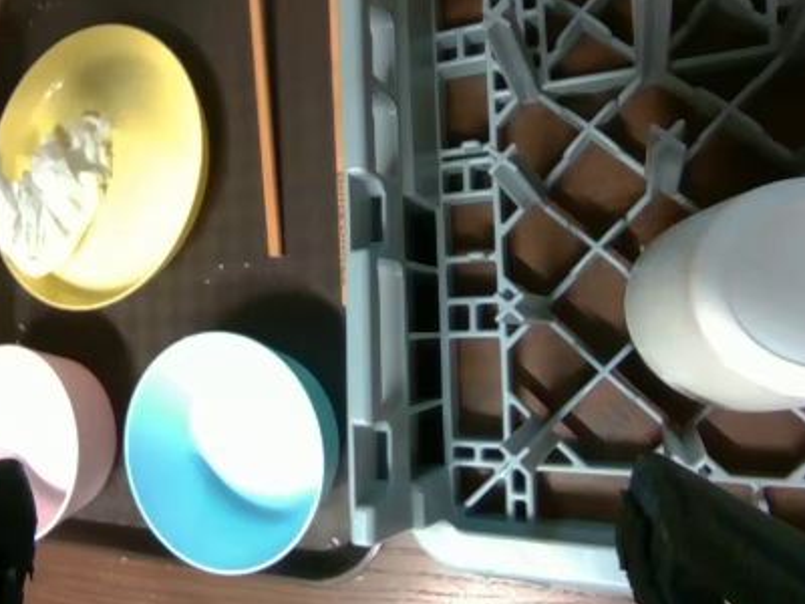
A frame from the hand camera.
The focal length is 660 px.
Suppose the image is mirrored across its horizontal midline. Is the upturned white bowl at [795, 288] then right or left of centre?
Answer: right
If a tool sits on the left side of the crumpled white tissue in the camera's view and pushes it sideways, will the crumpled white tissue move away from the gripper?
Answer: no
